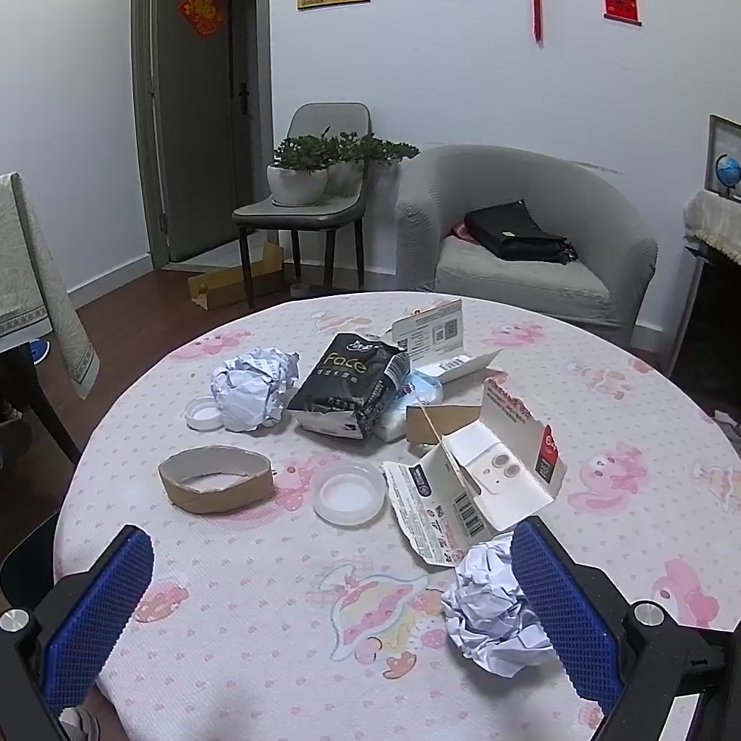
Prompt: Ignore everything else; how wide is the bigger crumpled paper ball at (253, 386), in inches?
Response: About 2.2 in

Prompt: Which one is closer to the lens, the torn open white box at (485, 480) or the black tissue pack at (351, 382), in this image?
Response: The torn open white box

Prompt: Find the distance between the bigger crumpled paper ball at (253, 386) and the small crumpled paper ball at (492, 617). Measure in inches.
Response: About 7.7 in

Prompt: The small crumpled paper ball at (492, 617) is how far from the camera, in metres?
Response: About 0.140 m

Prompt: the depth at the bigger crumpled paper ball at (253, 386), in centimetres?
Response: About 27.8 cm

